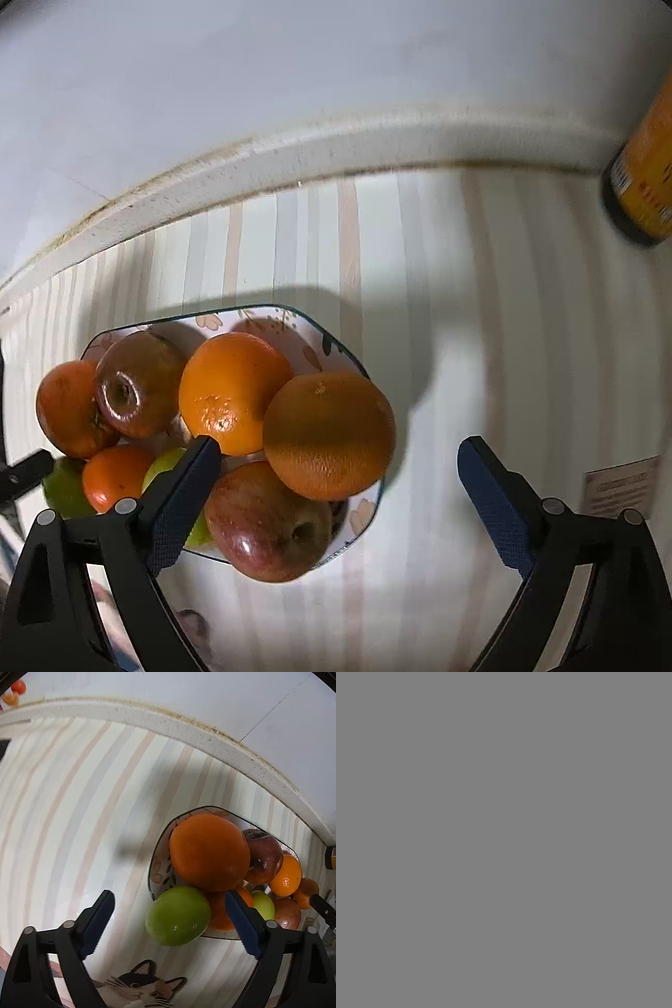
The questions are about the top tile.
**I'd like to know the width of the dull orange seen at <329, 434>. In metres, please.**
~0.051 metres

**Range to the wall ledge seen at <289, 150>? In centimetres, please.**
~16.9 centimetres

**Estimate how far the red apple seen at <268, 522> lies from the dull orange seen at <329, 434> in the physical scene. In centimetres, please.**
~5.1 centimetres

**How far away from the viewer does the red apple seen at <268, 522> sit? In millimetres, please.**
~117 millimetres

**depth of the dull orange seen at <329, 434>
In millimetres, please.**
~106 millimetres

